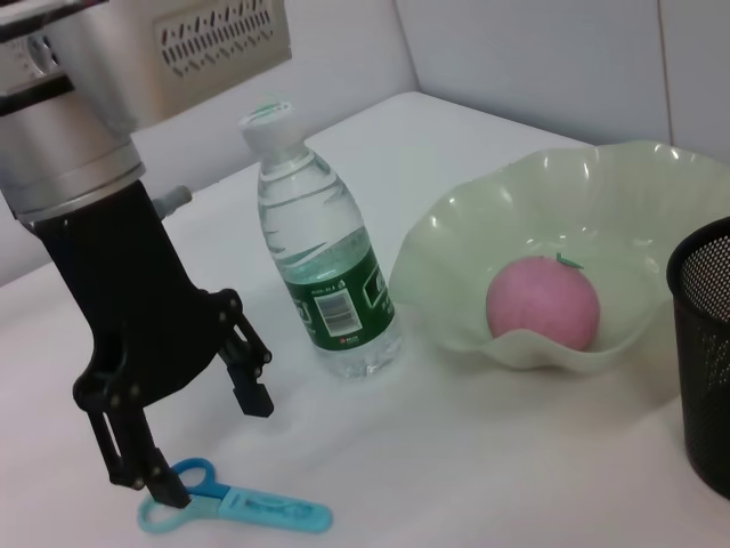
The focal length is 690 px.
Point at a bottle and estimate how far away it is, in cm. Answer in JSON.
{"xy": [315, 234], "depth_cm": 39.4}
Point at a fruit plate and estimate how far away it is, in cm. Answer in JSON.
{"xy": [614, 206], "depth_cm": 48.0}
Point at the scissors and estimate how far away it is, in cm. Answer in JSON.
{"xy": [217, 501], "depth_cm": 39.1}
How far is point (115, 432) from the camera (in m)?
0.31
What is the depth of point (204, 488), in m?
0.40
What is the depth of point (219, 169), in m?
0.86
